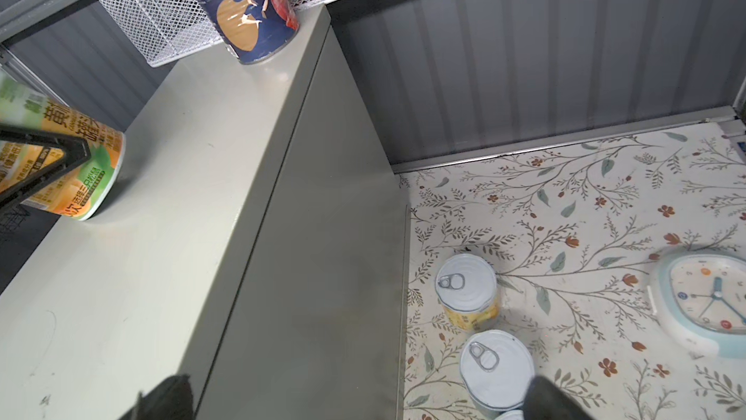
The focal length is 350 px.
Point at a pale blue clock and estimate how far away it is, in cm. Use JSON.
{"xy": [721, 305], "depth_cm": 35.7}
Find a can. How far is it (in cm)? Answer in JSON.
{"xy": [37, 153], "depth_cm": 23.9}
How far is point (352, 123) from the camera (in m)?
0.414
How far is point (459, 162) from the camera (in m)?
0.644
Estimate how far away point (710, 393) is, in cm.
34.2
